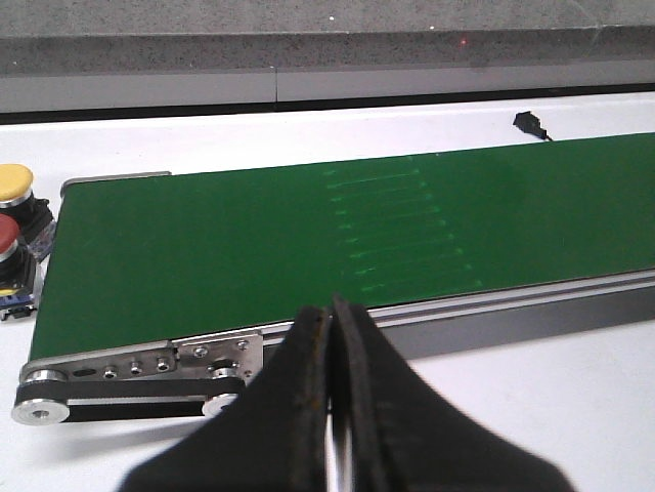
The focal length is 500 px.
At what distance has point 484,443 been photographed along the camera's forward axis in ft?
0.20

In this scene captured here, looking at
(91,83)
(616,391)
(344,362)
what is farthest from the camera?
(91,83)

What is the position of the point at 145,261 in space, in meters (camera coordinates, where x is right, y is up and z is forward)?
(-0.121, -0.024, 0.335)

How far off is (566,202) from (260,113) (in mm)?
346

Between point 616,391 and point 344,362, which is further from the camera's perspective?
point 616,391

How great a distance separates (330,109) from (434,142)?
0.13m

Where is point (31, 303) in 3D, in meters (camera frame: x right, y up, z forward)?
(-0.216, -0.057, 0.370)

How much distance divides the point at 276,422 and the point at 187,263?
283 mm

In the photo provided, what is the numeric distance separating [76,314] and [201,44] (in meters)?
0.32

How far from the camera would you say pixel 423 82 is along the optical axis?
0.61 m

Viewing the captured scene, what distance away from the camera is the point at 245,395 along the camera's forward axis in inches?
2.97

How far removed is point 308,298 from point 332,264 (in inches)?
1.30

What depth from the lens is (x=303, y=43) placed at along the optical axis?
541 mm

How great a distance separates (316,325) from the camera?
0.10 metres

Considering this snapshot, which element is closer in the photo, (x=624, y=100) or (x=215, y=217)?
(x=215, y=217)

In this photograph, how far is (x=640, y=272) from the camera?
358 millimetres

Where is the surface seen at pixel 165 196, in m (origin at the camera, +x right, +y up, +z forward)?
(-0.123, 0.022, 0.380)

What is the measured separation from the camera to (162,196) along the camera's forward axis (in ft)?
1.25

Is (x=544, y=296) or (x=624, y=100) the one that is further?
(x=624, y=100)

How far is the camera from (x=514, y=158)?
444 mm

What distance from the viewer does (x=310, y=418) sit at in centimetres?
6.8

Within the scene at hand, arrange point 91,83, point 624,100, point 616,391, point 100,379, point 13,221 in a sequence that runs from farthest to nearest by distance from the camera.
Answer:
point 624,100 → point 91,83 → point 616,391 → point 13,221 → point 100,379

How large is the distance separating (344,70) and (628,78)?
1.283ft
